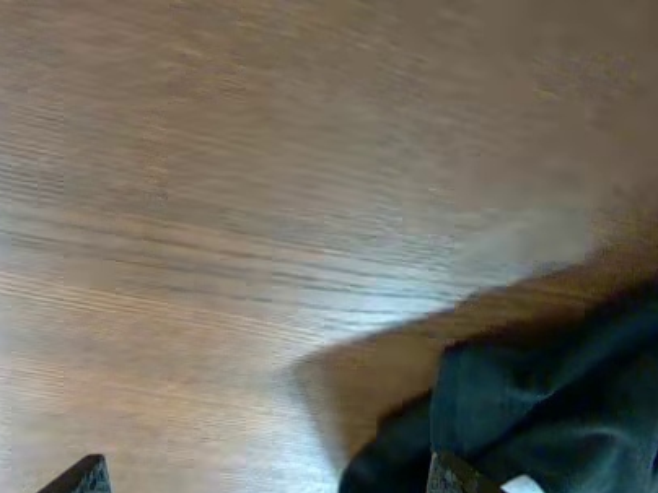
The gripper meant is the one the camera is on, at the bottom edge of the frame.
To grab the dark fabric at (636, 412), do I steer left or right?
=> right
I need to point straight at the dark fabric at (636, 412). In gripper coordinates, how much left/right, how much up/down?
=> right 0.164m, then down 0.080m
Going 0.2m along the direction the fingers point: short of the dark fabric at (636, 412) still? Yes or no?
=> no
